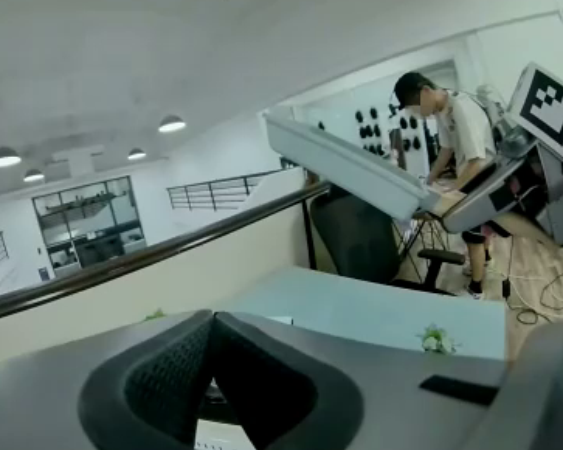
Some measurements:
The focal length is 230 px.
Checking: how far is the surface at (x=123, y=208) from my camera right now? 6.10 metres from the camera.
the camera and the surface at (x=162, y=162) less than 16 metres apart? Yes
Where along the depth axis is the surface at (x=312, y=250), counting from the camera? Around 1.29 metres.
